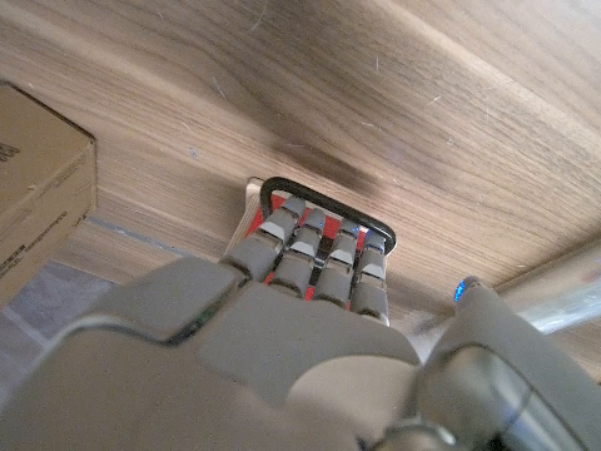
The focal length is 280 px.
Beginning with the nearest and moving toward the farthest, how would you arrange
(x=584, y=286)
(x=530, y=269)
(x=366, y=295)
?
(x=366, y=295) → (x=584, y=286) → (x=530, y=269)

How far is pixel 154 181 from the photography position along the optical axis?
31.6 cm

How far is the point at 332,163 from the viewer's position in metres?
0.221

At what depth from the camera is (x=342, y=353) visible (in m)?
0.063

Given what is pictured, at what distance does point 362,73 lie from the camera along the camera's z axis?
0.164 m

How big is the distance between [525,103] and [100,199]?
436 millimetres

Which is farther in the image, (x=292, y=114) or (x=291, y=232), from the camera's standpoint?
(x=292, y=114)

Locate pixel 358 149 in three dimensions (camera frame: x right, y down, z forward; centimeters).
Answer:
(4.4, -5.2, 20.4)

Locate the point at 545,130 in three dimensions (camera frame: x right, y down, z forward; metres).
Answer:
(0.148, -0.053, 0.148)

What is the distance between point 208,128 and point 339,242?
149mm

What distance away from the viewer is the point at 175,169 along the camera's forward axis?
290mm

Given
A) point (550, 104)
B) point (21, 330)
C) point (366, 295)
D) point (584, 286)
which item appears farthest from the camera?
point (21, 330)

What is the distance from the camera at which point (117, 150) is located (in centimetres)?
29.8

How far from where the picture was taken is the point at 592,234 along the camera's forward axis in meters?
0.185

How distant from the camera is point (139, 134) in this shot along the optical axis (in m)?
0.270

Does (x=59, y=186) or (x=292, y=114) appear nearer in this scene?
(x=292, y=114)

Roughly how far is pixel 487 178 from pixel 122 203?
1.287ft

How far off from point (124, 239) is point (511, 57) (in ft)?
1.621

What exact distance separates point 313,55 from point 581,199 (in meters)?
0.205

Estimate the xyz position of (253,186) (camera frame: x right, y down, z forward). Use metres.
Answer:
(-0.040, -0.033, 0.262)

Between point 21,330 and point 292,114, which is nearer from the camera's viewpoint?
point 292,114

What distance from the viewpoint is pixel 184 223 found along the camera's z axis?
0.364m

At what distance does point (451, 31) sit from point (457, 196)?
4.30 inches
